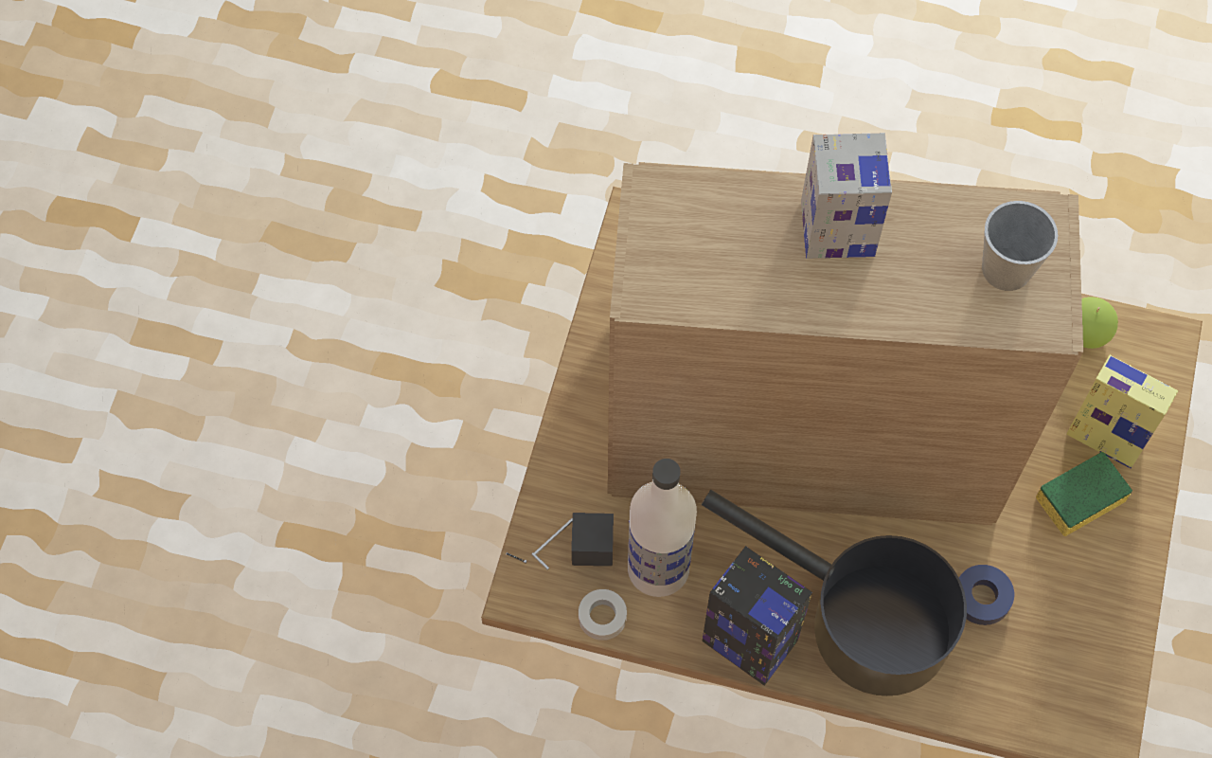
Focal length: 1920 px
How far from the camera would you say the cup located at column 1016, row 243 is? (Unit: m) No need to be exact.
approx. 2.0 meters
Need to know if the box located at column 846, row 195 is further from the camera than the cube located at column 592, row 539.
no
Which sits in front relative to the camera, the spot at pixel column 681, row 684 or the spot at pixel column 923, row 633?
the spot at pixel column 923, row 633
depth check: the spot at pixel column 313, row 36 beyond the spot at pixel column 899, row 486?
yes
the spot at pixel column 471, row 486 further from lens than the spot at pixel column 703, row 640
yes
